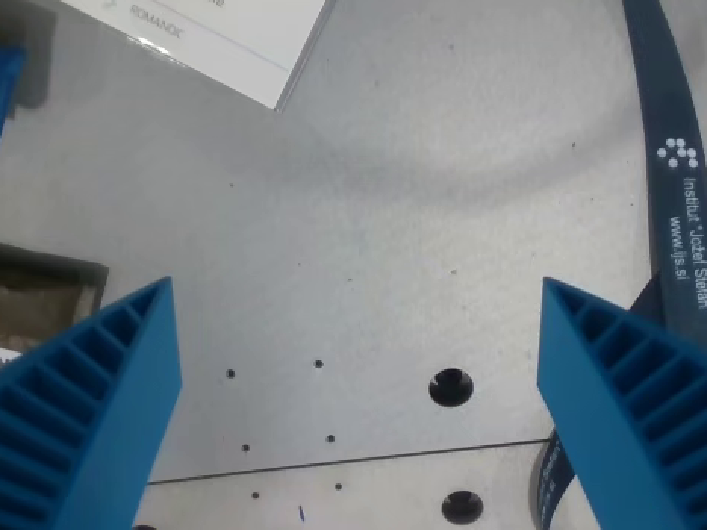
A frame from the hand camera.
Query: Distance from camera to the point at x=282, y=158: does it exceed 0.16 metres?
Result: Yes.
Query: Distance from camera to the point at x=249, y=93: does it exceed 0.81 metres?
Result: No.
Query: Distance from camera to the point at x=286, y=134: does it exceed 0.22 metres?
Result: Yes.
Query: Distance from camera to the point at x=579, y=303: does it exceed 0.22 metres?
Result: No.
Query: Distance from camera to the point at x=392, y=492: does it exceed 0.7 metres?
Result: No.
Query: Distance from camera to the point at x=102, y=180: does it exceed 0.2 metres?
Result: Yes.
